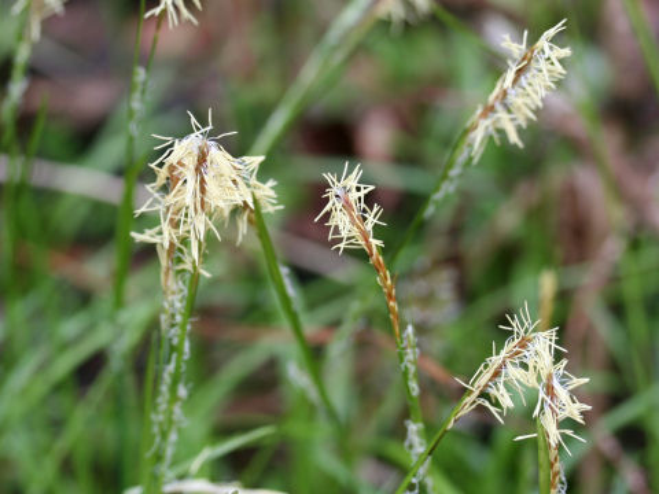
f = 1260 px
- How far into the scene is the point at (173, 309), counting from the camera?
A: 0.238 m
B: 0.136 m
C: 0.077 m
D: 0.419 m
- B
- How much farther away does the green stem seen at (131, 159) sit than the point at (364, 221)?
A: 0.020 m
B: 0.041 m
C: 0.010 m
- B
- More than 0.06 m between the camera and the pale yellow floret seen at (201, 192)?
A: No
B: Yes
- B
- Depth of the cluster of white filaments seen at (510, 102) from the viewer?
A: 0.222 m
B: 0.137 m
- B
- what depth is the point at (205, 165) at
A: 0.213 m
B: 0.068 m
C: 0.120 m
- C
